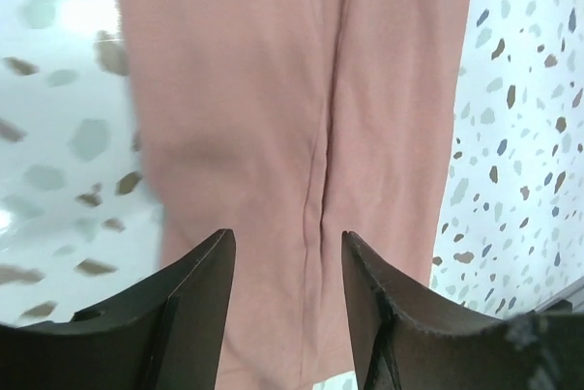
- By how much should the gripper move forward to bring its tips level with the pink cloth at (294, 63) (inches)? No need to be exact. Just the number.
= 4
